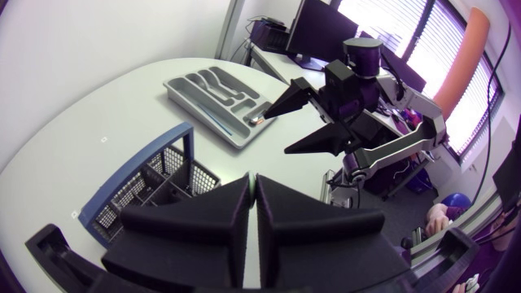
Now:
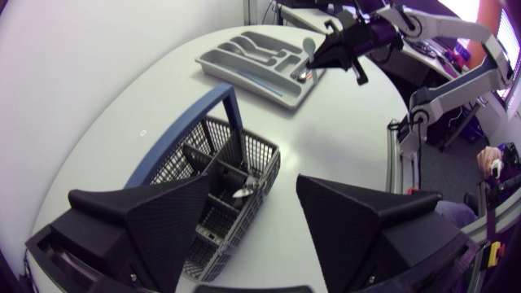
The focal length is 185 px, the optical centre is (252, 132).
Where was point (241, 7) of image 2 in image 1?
[217, 39]
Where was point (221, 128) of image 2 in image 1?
[176, 155]
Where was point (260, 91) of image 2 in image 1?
[213, 127]
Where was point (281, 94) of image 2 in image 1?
[231, 133]
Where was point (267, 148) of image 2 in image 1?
[211, 179]
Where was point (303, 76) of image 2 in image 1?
[255, 120]
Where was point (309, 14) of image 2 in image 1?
[277, 59]
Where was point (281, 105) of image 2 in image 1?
[229, 143]
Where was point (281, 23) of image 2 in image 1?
[248, 62]
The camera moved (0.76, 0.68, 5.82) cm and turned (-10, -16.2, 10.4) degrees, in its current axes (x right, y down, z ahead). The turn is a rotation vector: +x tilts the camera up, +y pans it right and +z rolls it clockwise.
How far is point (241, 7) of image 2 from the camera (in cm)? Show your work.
In image 1: (217, 39)
Lens distortion: too large to triangulate
Depth ≈ 110.2 cm
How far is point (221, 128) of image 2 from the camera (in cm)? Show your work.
In image 1: (176, 155)
Lens distortion: too large to triangulate
Depth ≈ 31.1 cm
